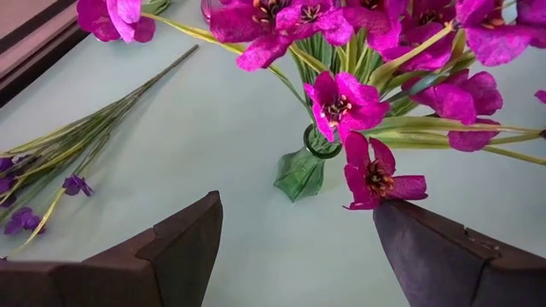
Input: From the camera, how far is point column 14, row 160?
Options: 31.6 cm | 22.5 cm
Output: 31.6 cm
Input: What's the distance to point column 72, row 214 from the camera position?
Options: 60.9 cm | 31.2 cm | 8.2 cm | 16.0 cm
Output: 31.2 cm
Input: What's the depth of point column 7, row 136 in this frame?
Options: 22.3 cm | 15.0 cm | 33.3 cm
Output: 33.3 cm
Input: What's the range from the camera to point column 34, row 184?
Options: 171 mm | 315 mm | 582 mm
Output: 315 mm
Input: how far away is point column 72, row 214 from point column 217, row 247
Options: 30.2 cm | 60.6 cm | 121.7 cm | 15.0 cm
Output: 30.2 cm
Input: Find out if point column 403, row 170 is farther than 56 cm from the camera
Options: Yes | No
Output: No
